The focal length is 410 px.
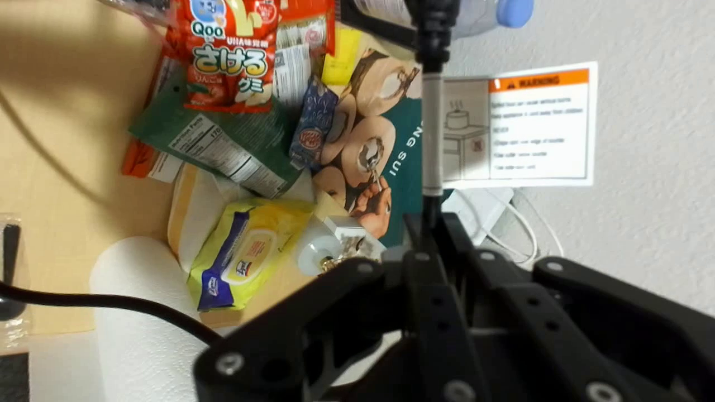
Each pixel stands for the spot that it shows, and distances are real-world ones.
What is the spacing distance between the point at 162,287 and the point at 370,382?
472 mm

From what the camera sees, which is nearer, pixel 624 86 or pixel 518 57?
pixel 624 86

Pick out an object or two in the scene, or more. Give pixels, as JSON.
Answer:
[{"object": "thin black cable", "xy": [431, 205]}]

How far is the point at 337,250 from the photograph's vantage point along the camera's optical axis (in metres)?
0.676

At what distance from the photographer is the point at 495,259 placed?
0.418 ft

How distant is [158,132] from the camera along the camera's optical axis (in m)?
0.490

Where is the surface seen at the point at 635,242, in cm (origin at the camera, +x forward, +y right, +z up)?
(43.1, 28.9, -4.2)

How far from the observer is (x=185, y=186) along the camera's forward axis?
0.547 metres

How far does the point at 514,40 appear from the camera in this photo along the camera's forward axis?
0.544 metres

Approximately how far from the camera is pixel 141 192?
1.743 feet

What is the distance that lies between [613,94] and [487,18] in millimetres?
188

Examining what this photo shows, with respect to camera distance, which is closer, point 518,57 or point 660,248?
point 660,248

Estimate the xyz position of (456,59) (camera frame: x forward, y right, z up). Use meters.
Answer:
(0.605, 0.142, 0.211)

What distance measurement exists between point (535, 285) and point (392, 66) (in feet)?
1.654

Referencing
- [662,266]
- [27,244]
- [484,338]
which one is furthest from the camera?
[27,244]

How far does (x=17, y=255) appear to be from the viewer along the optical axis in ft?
1.602

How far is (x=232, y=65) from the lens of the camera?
1.513ft

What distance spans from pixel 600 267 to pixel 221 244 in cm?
47.8
